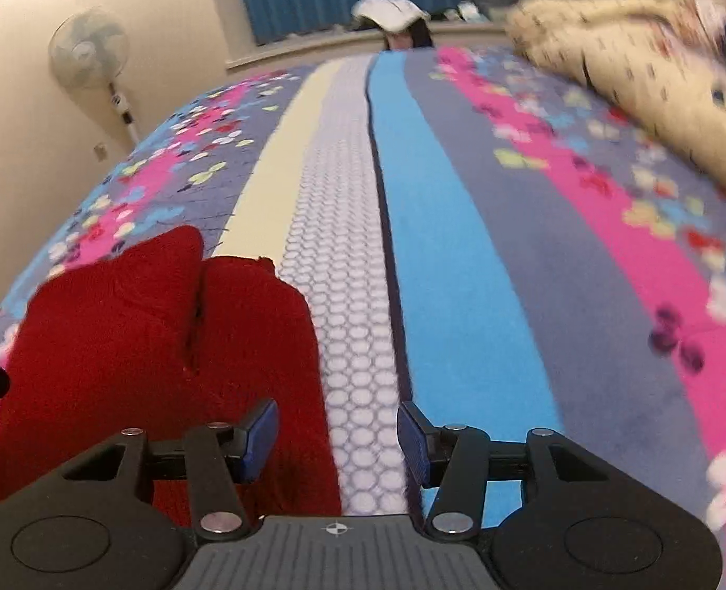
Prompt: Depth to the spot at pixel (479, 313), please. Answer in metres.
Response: 0.298

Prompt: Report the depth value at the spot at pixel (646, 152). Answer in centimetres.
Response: 52.5

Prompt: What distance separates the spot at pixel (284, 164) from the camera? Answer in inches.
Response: 23.2

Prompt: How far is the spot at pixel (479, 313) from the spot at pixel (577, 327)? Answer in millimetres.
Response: 80

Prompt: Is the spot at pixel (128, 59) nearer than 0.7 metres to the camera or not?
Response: nope

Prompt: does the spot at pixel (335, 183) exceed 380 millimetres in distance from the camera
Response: yep

